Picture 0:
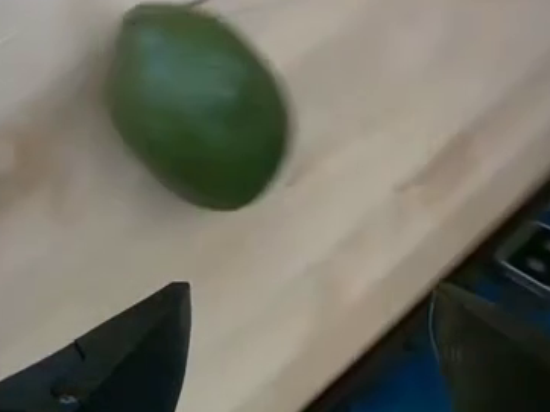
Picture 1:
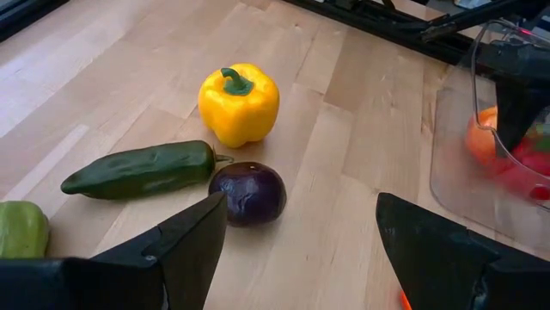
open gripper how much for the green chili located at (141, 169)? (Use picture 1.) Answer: I'd estimate 0.043 metres.
